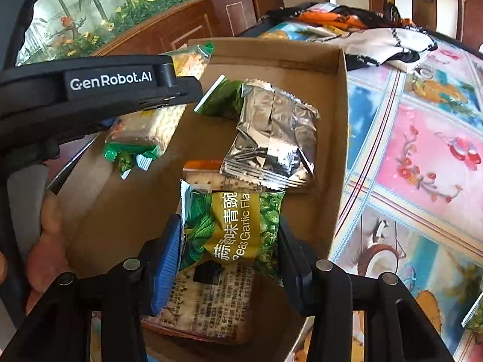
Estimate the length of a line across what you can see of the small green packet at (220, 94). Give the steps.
Physical span ~ 3.9 cm
Edge pixels: (216, 117), (224, 77)
Apparent span = sqrt((224 - 216)**2 + (117 - 77)**2) = 41 px
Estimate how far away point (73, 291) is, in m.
0.06
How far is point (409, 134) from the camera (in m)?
0.17
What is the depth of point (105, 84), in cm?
6.7
